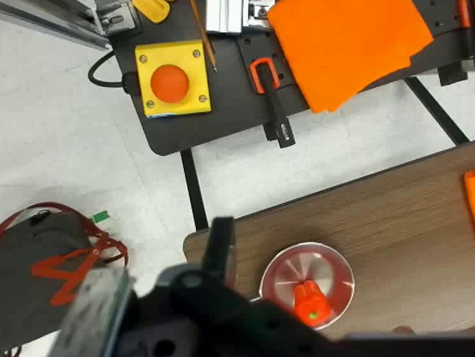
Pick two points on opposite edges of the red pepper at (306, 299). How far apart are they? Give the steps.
Real size ≈ 7.2 cm
Endpoints: (296, 285), (324, 325)
Apparent size = √((324 − 296)² + (325 − 285)²) = 49 px
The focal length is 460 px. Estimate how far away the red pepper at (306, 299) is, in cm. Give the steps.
Distance from the camera = focal length × real size / apparent size = 460 × 7.2 / 49 = 67.6 cm
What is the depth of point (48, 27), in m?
0.401
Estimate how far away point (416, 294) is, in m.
0.738
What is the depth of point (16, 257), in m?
1.176
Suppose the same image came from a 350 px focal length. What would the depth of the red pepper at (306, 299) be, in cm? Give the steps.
Distance from the camera = focal length × real size / apparent size = 350 × 7.2 / 49 = 51.4 cm
